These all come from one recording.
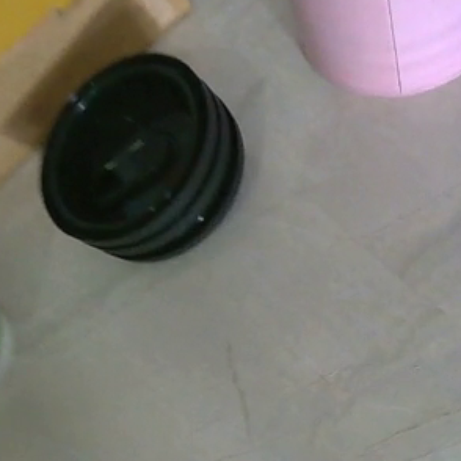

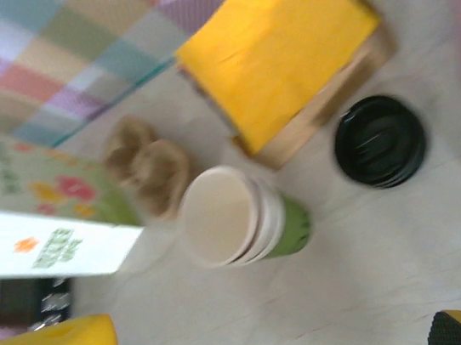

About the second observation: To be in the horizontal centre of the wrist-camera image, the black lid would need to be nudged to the left.
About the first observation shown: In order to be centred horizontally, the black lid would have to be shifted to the right.
